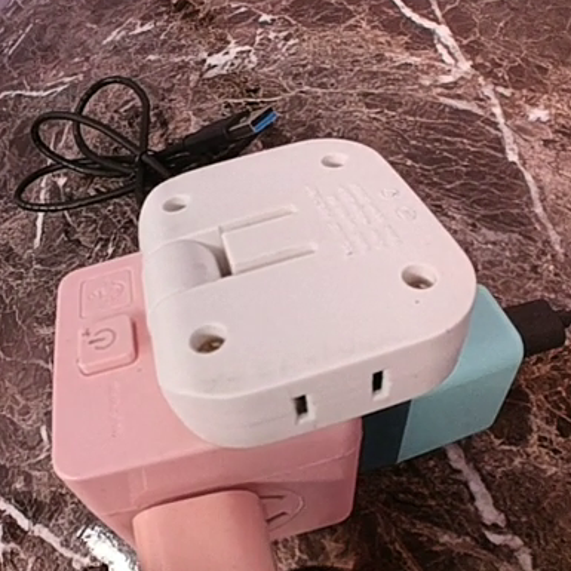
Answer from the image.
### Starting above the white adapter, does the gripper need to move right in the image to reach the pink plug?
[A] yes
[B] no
B

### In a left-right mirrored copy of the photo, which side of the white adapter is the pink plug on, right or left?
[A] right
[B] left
A

